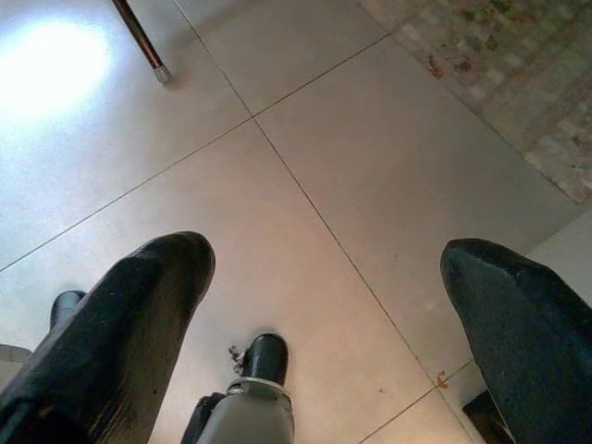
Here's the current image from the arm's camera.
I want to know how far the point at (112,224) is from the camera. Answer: 669 mm
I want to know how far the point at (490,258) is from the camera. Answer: 81 mm
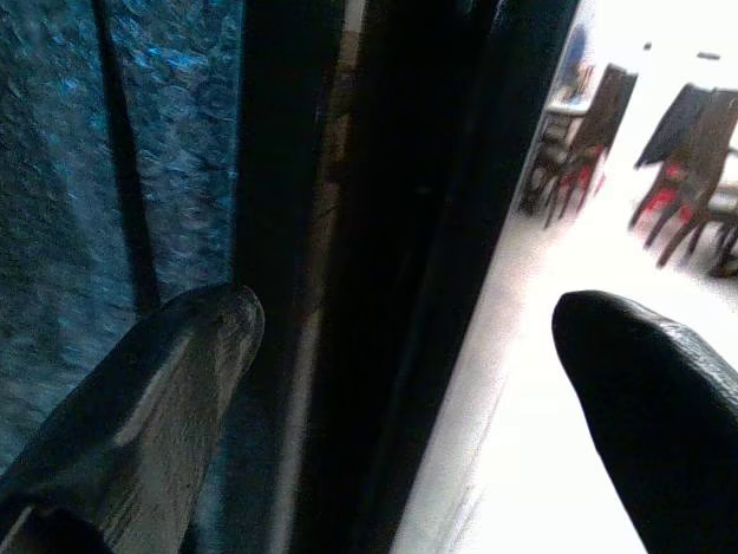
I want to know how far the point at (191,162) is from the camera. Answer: 115 mm
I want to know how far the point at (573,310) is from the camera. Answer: 95 mm
